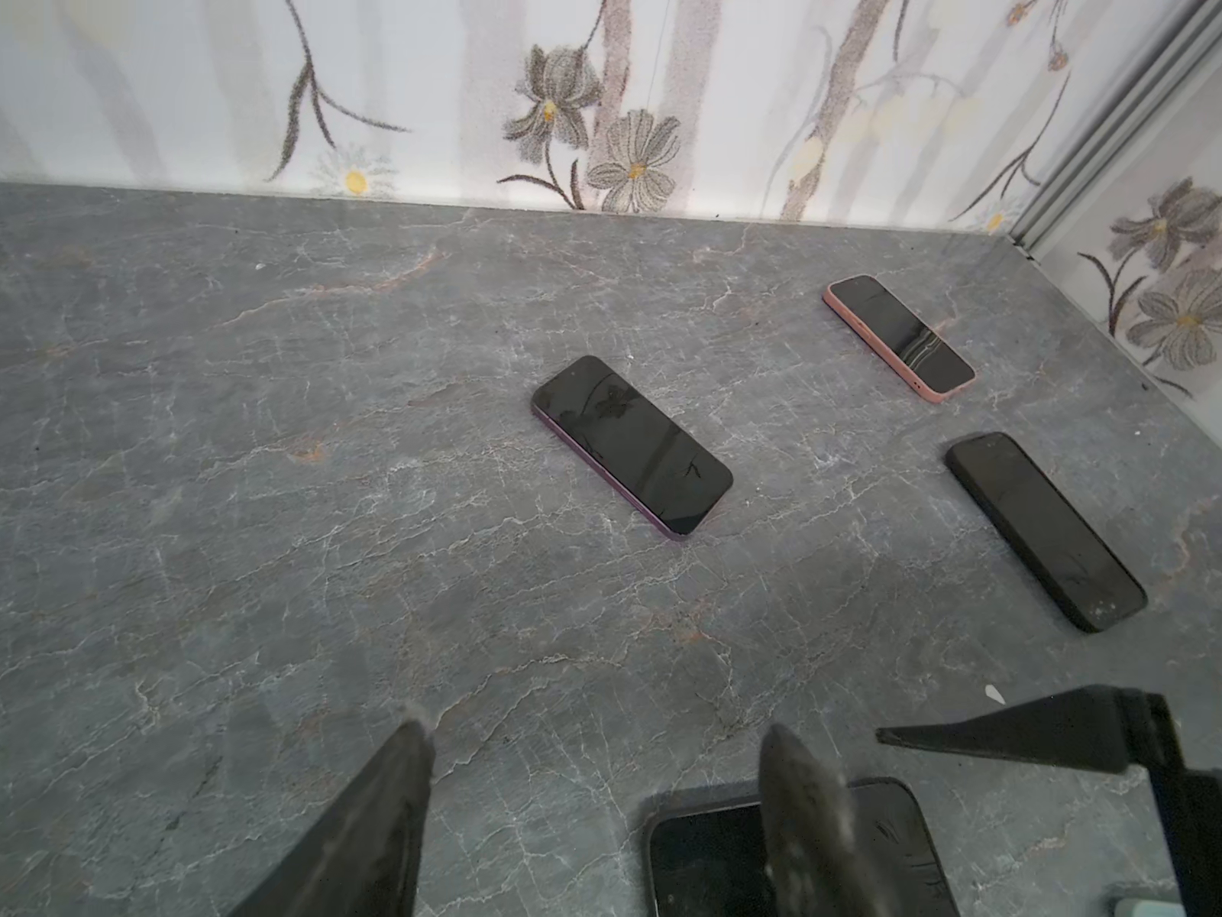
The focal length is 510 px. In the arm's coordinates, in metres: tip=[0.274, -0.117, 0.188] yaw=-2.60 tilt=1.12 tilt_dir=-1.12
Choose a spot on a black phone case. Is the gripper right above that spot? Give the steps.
Black phone case: pixel (1082, 622)
Going straight down, the gripper lands at: (510, 820)
Gap right in the image ≈ 0.380 m
Gap up in the image ≈ 0.106 m
Image right, in the arm's axes = (cos(yaw), sin(yaw)) = (cos(-2.60), sin(-2.60)) = (-0.857, -0.516)
Image up, in the arm's axes = (-sin(yaw), cos(yaw)) = (0.516, -0.857)
Move = gap right × image right + gap up × image up = 0.380 × (-0.857, -0.516) + 0.106 × (0.516, -0.857) = (-0.271, -0.287) m
New position = tip + move = (0.274, -0.117) + (-0.271, -0.287) = (0.003, -0.404) m
Length of the move = √((-0.271)² + (-0.287)²) = 0.395 m
Lined up (within 0.02 m)? 0.395 ≥ 0.02, so no
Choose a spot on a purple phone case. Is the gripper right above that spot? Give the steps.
Purple phone case: pixel (538, 412)
Going straight down, the gripper lands at: (510, 820)
Gap right in the image ≈ 0.000 m
Gap up in the image ≈ 0.227 m
Image right, in the arm's axes = (cos(yaw), sin(yaw)) = (cos(-2.60), sin(-2.60)) = (-0.857, -0.516)
Image up, in the arm's axes = (-sin(yaw), cos(yaw)) = (0.516, -0.857)
Move = gap right × image right + gap up × image up = 0.000 × (-0.857, -0.516) + 0.227 × (0.516, -0.857) = (0.117, -0.195) m
New position = tip + move = (0.274, -0.117) + (0.117, -0.195) = (0.391, -0.312) m
Length of the move = √(0.117² + (-0.195)²) = 0.227 m
Lined up (within 0.02 m)? 0.227 ≥ 0.02, so no
